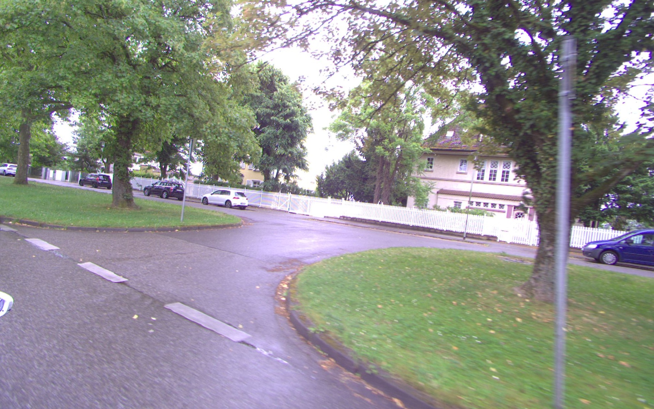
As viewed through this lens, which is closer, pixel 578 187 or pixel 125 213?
pixel 578 187

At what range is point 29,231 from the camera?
9.04 m

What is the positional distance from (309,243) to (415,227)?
14.7 meters

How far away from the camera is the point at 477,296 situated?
243 inches

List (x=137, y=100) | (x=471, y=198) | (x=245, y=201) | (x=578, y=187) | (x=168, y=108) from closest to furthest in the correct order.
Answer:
(x=578, y=187), (x=137, y=100), (x=168, y=108), (x=245, y=201), (x=471, y=198)

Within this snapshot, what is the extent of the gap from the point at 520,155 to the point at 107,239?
10061mm

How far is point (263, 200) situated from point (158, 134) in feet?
45.0

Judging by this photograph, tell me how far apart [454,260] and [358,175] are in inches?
902

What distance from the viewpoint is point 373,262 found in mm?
8398

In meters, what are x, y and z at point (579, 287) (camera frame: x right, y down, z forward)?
(5.96, 1.69, 7.97)

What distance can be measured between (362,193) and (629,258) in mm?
20929

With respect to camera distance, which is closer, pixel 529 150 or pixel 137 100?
pixel 529 150

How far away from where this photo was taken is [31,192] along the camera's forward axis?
1825cm

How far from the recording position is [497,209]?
28139 millimetres

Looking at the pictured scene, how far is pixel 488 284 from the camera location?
722 centimetres

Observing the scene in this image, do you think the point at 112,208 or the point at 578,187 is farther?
the point at 112,208

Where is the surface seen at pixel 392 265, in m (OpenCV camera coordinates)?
(1.58, 1.24, 8.32)

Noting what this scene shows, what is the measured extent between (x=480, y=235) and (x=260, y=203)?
62.6 feet

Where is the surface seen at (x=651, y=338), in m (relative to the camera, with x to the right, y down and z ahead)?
(4.70, 1.74, 4.89)

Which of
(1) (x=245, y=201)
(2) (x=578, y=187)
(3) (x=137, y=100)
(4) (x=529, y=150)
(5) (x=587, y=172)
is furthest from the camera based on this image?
(1) (x=245, y=201)

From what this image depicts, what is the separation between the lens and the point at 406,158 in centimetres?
2357

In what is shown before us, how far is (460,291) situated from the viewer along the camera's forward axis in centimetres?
647

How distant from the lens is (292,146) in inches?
1231
